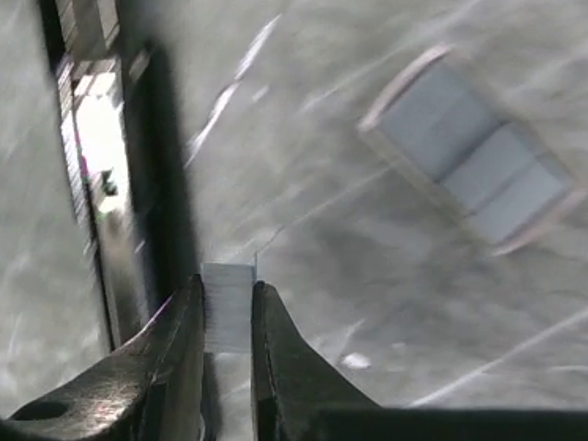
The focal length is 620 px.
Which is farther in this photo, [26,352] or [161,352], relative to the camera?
[26,352]

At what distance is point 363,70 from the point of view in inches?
7.18

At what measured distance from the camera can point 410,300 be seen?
207 millimetres

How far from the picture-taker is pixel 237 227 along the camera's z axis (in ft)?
0.660

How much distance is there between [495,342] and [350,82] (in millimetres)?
99

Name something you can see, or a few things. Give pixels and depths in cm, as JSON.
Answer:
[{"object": "staples", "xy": [227, 312], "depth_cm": 15.5}, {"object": "shiny silver rail", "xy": [82, 84], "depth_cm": 15.9}]

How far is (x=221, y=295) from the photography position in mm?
155

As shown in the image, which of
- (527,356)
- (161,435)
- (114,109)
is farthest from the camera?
(527,356)

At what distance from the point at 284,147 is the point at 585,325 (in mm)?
114

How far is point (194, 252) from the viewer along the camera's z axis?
0.674ft

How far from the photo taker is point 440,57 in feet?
0.589

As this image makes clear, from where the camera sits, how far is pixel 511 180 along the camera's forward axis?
18.0cm

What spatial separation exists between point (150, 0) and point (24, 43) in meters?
0.042

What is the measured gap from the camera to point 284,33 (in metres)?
0.180

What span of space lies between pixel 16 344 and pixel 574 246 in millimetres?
194

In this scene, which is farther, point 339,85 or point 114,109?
point 339,85

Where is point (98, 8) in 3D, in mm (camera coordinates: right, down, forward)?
(-50, -55, 156)

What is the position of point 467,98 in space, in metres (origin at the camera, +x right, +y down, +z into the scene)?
(0.049, -0.035, 0.179)
